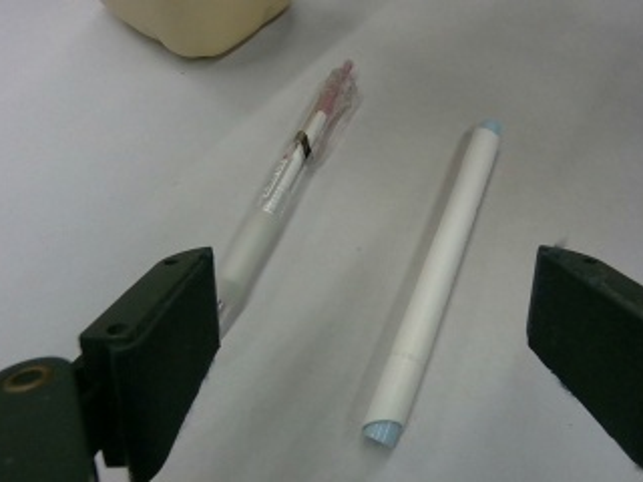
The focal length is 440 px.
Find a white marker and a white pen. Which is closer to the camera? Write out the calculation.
White marker: at (390, 406), depth ~ 14.2 cm
White pen: at (256, 239), depth ~ 17.4 cm
Compare the depths: 14.2 < 17.4
Closer to the camera: white marker
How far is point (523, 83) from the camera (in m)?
0.232
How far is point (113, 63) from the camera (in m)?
0.214
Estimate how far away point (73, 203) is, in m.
0.178
